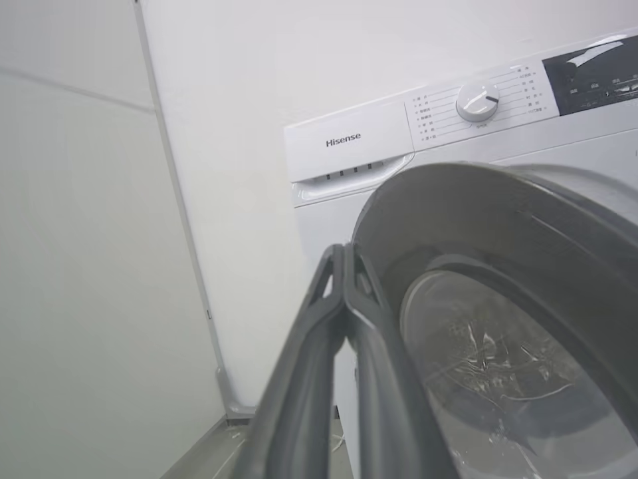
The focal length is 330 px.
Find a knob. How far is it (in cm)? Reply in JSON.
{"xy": [478, 94], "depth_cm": 45.7}
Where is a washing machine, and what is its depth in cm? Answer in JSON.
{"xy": [602, 118], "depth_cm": 42.0}
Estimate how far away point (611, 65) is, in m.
0.424
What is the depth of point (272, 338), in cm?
115.8
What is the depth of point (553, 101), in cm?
43.8
